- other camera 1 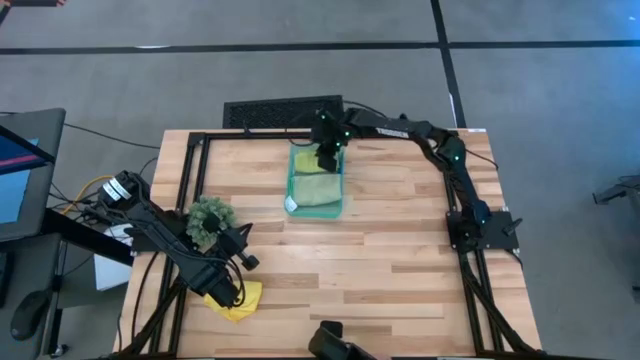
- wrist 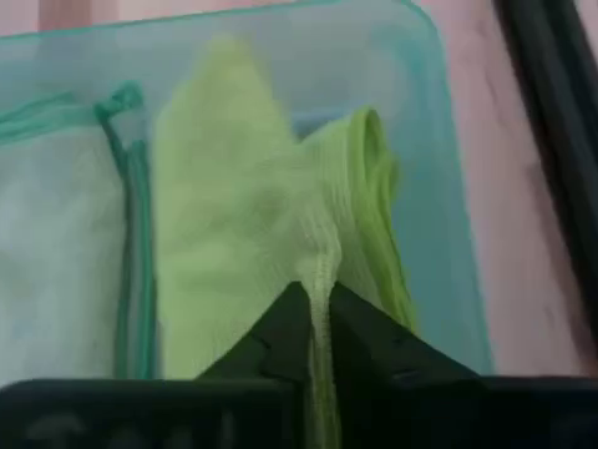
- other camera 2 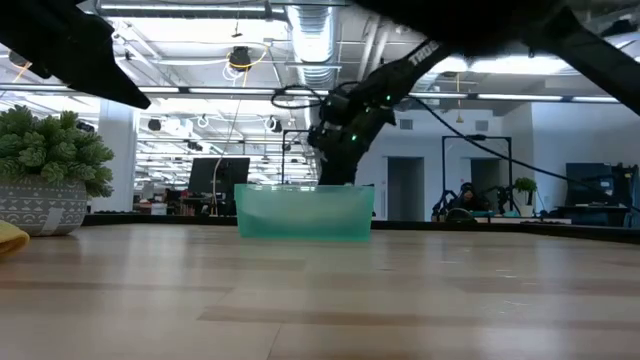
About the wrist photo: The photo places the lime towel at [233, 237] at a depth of 11.5 cm.
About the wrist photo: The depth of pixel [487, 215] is 17.2 cm.
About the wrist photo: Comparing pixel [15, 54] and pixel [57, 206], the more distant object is pixel [15, 54].
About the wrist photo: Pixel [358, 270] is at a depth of 10.2 cm.
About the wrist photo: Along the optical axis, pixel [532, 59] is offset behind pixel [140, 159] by 2.6 cm.
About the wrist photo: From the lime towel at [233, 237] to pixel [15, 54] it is 17.5 cm.
